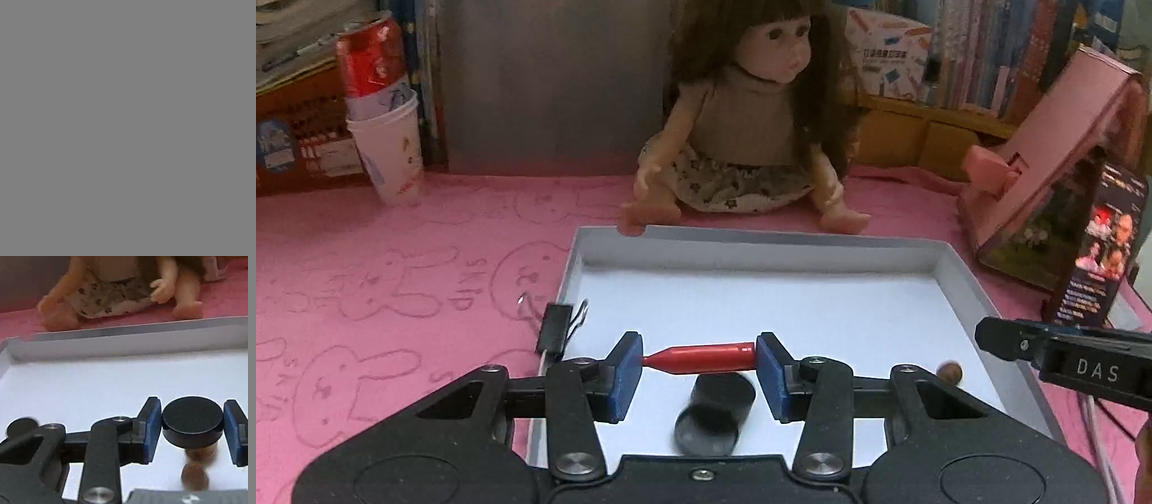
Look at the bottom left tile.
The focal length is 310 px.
The spot at pixel (227,416) lies at roughly 12.5 centimeters from the camera.
The depth of the spot at pixel (133,305) exceeds that of the spot at pixel (106,475) by 29.8 centimeters.
The direct distance between the spot at pixel (106,475) and the spot at pixel (21,433) works out to 22.0 centimeters.
Measured from the camera, the spot at pixel (100,413) is 27.9 centimeters away.
